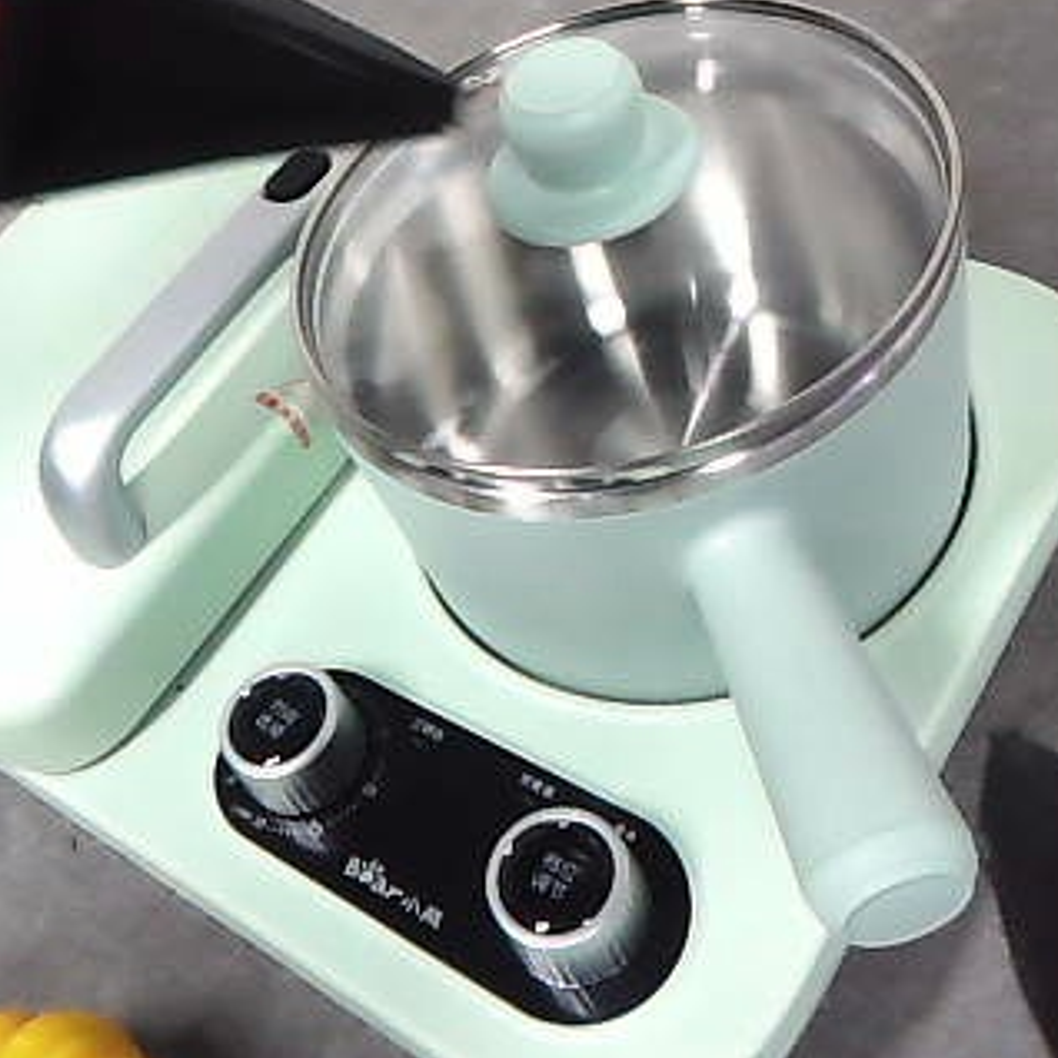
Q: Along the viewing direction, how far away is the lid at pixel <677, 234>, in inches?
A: 13.1 in
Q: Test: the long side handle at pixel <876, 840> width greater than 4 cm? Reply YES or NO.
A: NO
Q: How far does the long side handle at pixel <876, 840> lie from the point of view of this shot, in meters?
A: 0.264 m
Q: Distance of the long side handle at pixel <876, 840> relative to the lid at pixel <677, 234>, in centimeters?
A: 13.7 cm
